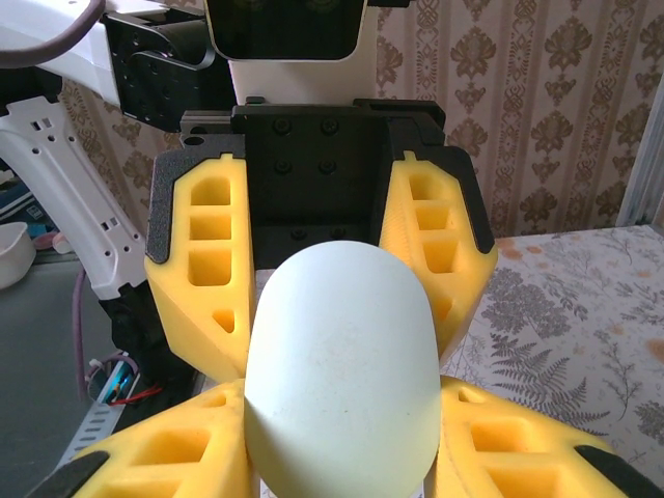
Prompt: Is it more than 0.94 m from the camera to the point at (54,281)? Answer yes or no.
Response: no

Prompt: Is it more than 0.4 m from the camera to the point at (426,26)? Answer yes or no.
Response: yes

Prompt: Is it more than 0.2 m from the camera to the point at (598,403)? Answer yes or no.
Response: yes

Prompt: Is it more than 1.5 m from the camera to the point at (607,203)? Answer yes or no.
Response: no

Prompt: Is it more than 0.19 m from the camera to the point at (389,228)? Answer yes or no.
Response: no

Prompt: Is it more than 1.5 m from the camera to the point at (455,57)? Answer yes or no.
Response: no

